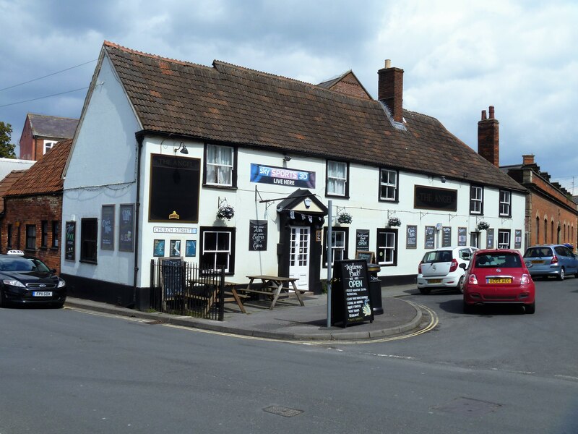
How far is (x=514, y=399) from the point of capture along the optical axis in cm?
723

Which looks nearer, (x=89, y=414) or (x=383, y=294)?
(x=89, y=414)

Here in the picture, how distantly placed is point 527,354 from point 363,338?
3267 millimetres

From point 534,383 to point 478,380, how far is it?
2.44ft

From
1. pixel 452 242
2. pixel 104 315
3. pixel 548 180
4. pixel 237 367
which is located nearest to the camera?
pixel 237 367

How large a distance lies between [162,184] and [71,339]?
651cm

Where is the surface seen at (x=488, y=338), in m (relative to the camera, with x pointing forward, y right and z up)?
(12.02, 4.04, -2.47)

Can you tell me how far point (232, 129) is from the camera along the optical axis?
1881 centimetres

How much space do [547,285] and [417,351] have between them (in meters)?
14.7

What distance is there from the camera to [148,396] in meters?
6.96

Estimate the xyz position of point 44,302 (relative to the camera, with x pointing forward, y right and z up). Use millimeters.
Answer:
(16828, -6955, -2435)

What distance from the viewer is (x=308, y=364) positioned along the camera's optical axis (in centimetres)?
941

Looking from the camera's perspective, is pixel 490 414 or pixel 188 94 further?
pixel 188 94

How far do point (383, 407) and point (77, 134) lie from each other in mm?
17607

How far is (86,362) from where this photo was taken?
8.95 metres

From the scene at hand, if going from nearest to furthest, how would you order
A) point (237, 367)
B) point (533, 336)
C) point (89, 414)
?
1. point (89, 414)
2. point (237, 367)
3. point (533, 336)

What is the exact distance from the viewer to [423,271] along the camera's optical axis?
68.8 feet

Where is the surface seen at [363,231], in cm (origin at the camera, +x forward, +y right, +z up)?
(2273, 285, -54)

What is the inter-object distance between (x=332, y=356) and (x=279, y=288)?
6.14 meters

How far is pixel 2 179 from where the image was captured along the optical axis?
108ft

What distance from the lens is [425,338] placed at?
40.4 feet

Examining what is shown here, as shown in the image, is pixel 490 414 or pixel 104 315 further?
pixel 104 315

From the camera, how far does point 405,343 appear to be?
1184cm
